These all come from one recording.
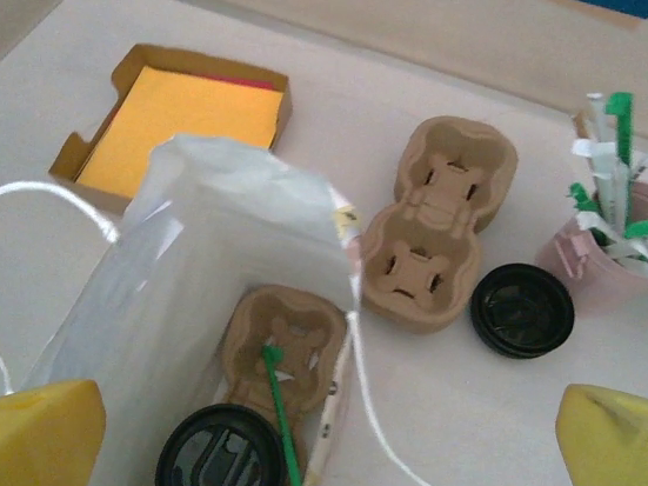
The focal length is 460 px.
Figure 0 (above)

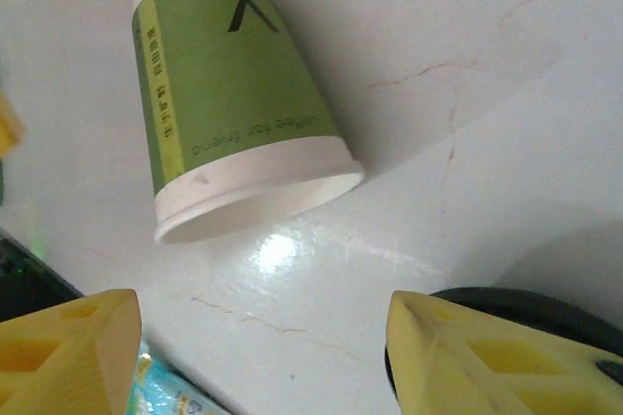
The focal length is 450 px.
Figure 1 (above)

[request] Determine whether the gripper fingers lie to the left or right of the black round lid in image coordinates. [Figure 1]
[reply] left
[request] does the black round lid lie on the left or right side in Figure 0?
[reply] right
